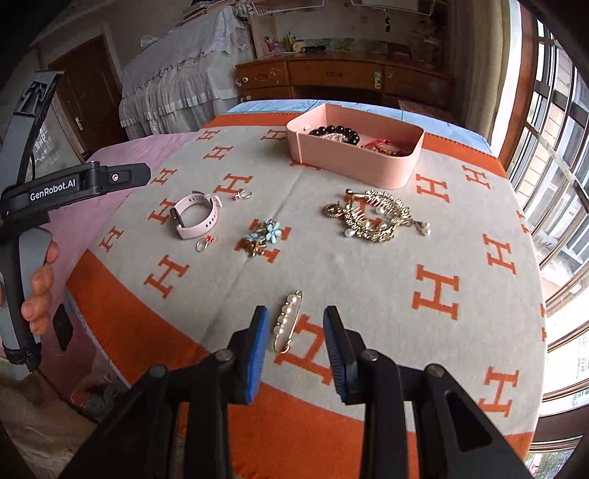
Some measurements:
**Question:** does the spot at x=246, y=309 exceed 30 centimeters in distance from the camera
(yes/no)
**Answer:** No.

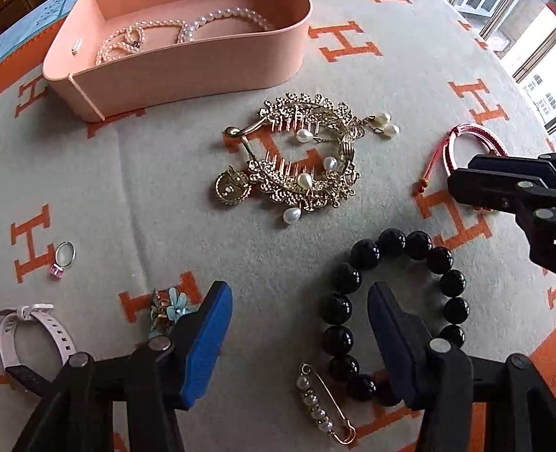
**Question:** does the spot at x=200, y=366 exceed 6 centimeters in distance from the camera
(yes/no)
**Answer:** Yes.

